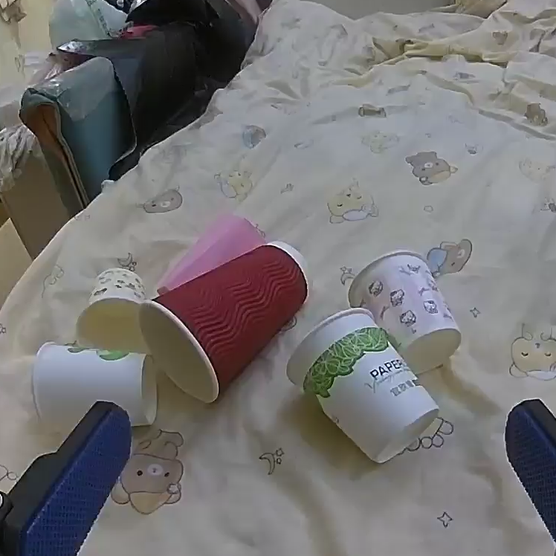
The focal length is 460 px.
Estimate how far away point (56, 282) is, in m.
0.396
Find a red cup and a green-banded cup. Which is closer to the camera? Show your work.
Red cup: at (225, 319), depth ≈ 30.8 cm
Green-banded cup: at (365, 386), depth ≈ 25.8 cm
Comparison: 25.8 < 30.8
Closer to the camera: green-banded cup
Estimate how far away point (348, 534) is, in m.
0.231
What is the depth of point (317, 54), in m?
0.996
